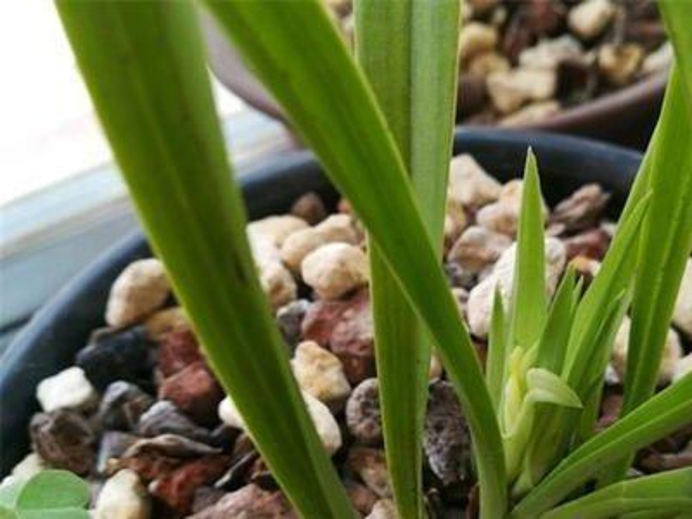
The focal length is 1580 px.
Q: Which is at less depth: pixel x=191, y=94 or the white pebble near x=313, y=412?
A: pixel x=191, y=94
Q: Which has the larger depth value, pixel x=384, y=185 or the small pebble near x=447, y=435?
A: Probably the small pebble near x=447, y=435.
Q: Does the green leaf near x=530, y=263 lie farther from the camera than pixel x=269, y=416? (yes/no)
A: Yes.
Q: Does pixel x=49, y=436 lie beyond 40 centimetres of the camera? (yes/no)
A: No.
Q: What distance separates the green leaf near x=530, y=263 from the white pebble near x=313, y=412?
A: About 5.0 centimetres apart.
